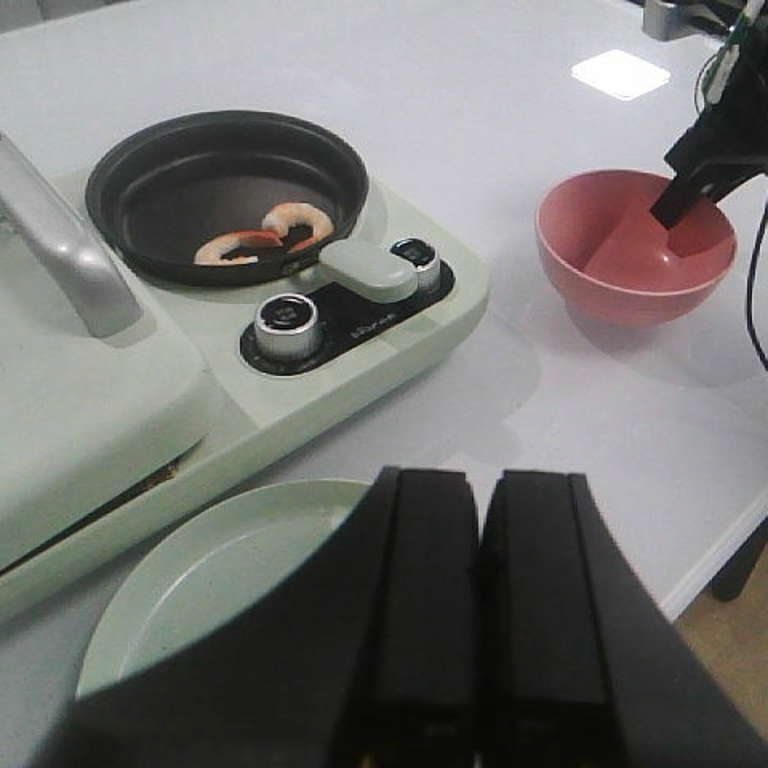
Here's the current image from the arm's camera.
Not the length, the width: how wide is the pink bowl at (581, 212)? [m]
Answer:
0.132 metres
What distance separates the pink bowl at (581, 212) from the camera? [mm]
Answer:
585 millimetres
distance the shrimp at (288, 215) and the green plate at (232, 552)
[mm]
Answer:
211 millimetres
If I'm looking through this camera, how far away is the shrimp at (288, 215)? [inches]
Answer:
19.4 inches
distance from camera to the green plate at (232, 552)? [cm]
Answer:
39.1 centimetres
